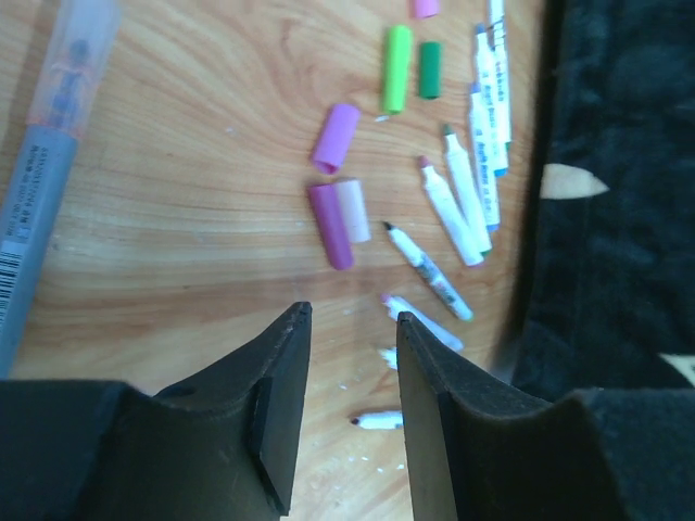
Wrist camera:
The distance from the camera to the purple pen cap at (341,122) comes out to 18.7 cm.
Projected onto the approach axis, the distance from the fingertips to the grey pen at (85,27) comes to 3.3 cm.
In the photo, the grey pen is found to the left of the gripper.
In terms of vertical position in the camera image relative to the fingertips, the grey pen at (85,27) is further up.
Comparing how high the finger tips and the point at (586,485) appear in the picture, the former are higher.
